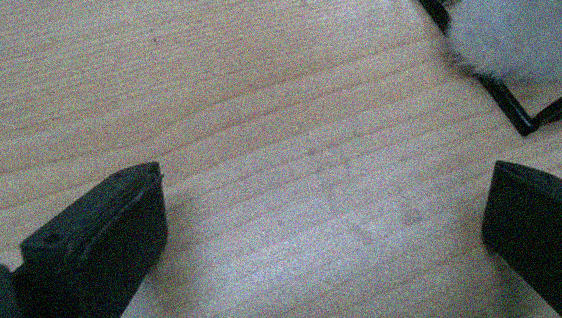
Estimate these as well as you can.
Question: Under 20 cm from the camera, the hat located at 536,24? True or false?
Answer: True.

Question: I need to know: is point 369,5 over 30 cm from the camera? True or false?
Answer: False.

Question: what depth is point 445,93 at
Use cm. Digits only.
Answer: 12.2

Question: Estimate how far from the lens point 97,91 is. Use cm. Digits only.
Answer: 12.8

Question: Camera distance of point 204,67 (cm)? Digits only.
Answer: 13.1

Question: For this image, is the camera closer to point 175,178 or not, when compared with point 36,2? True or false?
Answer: True.

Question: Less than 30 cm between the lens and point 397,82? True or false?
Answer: True.

